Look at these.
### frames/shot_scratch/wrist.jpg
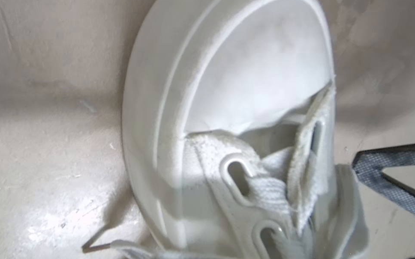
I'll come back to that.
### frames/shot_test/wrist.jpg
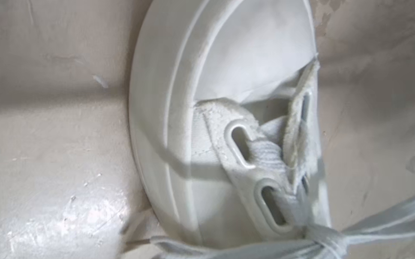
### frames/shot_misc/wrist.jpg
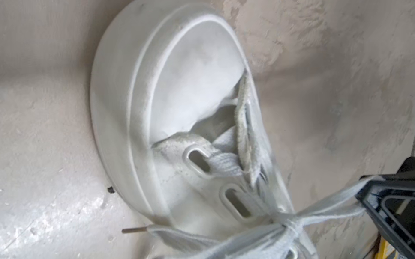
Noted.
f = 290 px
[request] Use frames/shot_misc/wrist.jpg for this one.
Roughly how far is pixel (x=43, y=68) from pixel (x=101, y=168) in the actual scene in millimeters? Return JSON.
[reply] {"result_mm": 64}
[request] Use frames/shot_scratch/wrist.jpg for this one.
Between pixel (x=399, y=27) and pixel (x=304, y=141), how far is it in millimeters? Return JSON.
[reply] {"result_mm": 151}
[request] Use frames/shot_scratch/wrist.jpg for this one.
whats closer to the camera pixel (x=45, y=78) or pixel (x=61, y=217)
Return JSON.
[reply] {"result": "pixel (x=45, y=78)"}
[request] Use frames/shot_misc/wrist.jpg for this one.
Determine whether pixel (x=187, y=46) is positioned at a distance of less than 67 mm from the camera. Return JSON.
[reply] {"result": false}
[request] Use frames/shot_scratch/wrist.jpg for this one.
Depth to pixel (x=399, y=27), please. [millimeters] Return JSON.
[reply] {"result_mm": 222}
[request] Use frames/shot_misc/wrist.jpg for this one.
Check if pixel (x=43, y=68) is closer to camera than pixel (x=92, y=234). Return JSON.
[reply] {"result": true}
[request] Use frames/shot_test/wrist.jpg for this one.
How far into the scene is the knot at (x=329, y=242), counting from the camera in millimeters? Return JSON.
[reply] {"result_mm": 133}
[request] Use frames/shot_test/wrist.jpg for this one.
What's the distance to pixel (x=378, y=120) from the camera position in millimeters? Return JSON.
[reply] {"result_mm": 296}
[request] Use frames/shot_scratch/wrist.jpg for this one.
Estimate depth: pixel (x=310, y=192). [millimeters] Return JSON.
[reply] {"result_mm": 125}
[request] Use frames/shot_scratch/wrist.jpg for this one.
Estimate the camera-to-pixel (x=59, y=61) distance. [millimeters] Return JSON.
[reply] {"result_mm": 116}
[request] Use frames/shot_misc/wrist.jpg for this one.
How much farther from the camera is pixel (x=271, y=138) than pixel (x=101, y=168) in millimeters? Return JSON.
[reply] {"result_mm": 120}
